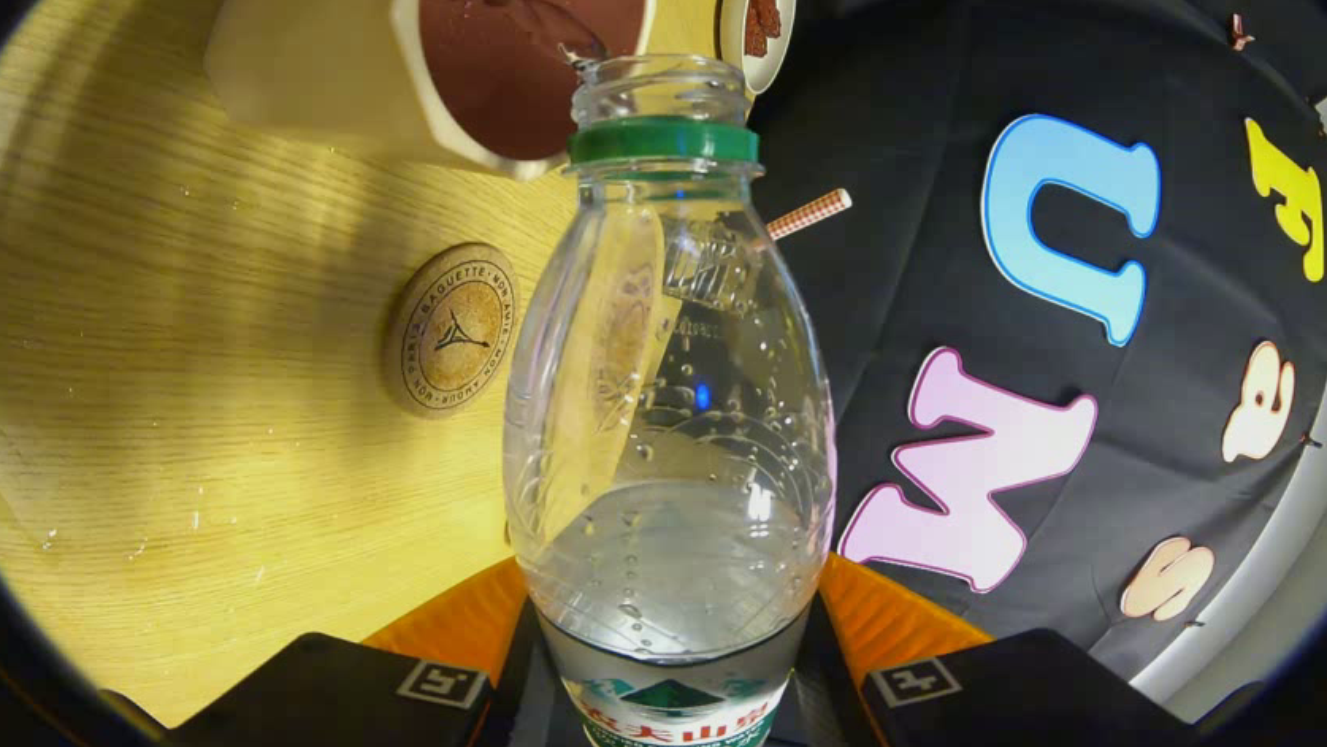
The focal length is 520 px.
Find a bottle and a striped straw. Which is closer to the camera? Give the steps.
Bottle: at (668, 405), depth ≈ 7.9 cm
Striped straw: at (809, 211), depth ≈ 31.8 cm
Compare the depths: 7.9 < 31.8
Closer to the camera: bottle
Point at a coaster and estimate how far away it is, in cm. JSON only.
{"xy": [454, 329], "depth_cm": 24.0}
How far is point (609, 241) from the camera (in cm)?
8.1
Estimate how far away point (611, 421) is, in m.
0.079
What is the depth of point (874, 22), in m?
0.628
